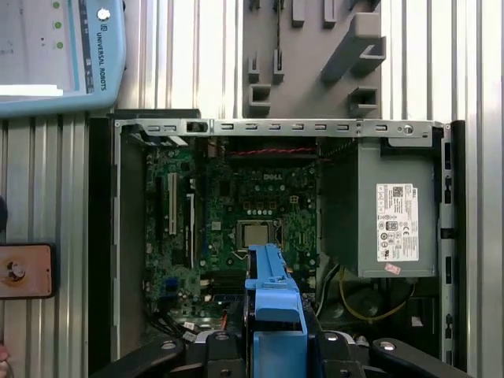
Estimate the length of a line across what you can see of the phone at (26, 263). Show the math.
True size ≈ 7.6 cm
Opposite edges: (26, 244), (27, 298)
Apparent size = √((27 - 26)² + (298 - 244)²) = 54 px
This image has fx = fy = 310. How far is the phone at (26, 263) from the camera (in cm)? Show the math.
Depth = focal length · true size / apparent size = 310 · 7.6 / 54 = 43.6 cm
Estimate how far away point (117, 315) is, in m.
0.289
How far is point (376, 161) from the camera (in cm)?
31.0
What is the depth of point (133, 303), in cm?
35.8
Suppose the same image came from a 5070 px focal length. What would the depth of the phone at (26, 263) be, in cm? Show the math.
Depth = focal length · true size / apparent size = 5070 · 7.6 / 54 = 713.6 cm
